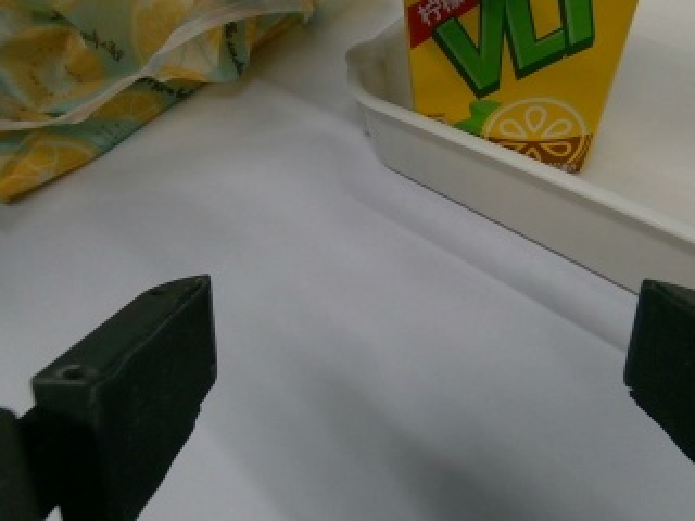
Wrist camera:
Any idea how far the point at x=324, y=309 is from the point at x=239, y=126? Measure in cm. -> Just about 11.7 cm.
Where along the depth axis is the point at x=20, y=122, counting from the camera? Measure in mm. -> 229 mm.
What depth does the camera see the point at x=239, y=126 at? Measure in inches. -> Depth: 9.3 in.
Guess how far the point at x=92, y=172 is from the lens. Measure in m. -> Depth: 0.241 m.
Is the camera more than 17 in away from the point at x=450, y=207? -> no
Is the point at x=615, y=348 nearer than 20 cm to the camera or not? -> yes
